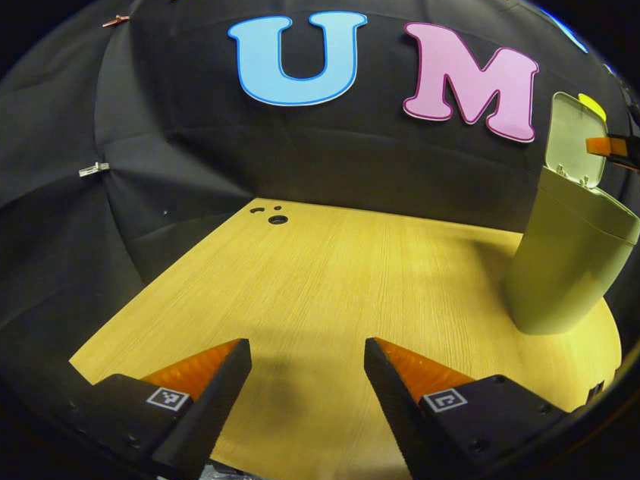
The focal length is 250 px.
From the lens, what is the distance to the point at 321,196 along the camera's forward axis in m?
0.673

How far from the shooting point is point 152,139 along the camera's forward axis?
52.6 centimetres

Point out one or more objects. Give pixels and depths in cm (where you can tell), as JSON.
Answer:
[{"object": "garbage bin", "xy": [565, 267]}, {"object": "wooden bench", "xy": [318, 274], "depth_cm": 45.0}]

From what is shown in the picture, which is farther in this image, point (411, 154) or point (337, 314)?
point (411, 154)

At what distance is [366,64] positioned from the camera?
15.65 inches

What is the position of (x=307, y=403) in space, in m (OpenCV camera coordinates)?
(-0.012, 0.219, 0.224)

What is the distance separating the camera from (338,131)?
52.1 cm

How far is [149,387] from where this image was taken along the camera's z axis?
67 millimetres

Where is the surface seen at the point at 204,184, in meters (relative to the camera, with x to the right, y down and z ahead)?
(-0.349, -0.189, 0.656)

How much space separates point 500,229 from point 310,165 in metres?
0.609

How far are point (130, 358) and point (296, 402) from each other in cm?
24.7

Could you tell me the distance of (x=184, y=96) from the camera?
47.7 centimetres

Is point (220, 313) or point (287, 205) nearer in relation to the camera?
point (220, 313)

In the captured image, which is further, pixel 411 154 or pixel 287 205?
pixel 287 205

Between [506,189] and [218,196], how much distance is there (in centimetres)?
84.1

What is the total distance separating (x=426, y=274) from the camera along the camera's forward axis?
45.2 centimetres

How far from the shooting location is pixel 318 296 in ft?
1.297

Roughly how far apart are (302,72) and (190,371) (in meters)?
0.607
